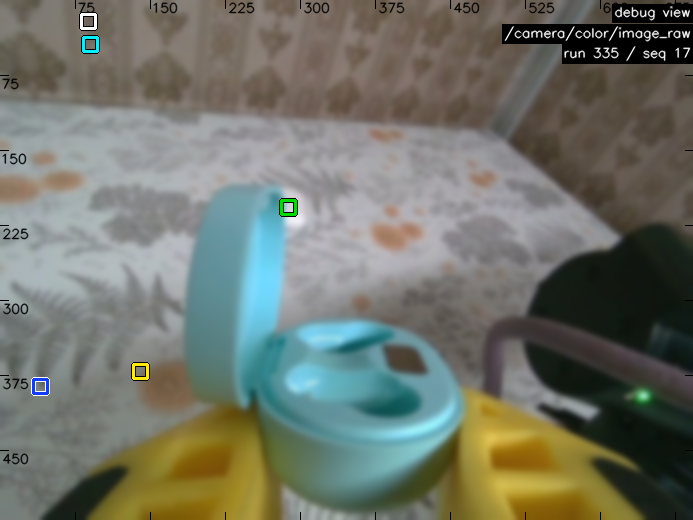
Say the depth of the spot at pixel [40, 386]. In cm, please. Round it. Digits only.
26
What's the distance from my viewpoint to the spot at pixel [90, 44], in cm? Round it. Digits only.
49
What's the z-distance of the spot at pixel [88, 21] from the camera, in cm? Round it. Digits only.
47
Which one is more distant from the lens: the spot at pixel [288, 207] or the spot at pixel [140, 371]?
spot at pixel [288, 207]
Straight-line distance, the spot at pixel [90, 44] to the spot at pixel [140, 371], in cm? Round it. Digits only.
41
